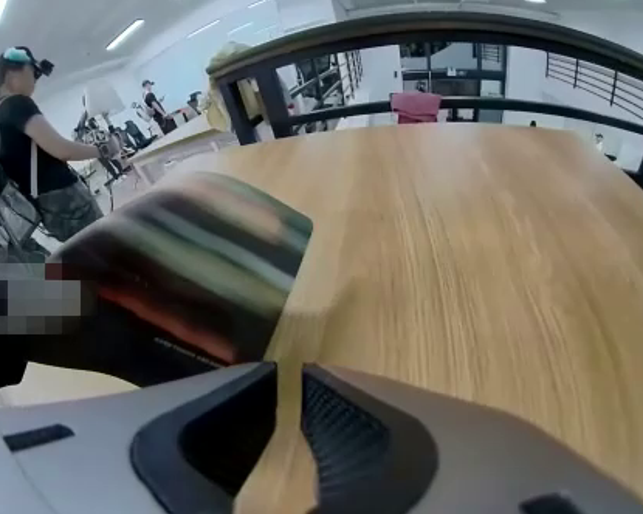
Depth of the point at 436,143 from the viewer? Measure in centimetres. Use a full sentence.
The depth of the point at 436,143 is 41.0 centimetres.

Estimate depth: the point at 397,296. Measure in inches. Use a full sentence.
Measured from the camera, the point at 397,296 is 8.1 inches away.

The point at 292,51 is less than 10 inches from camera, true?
No.

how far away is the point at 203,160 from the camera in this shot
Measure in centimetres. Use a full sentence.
Looking through the camera, the point at 203,160 is about 62.5 centimetres away.

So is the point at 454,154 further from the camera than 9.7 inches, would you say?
Yes.

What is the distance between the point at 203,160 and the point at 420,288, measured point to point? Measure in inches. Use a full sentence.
The distance from the point at 203,160 to the point at 420,288 is 27.4 inches.

